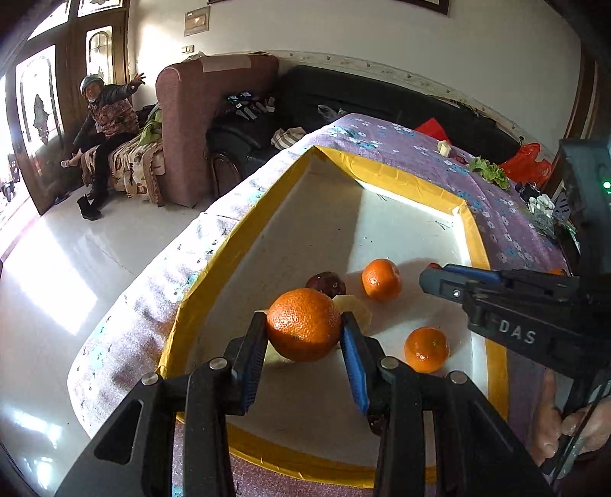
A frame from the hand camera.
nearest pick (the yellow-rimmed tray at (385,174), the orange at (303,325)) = orange
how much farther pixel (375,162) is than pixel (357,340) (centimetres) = 19.2
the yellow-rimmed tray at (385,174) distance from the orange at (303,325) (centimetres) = 25.6
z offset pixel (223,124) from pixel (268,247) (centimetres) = 85.4
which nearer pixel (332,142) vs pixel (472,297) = pixel (472,297)
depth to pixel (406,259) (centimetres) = 22.6
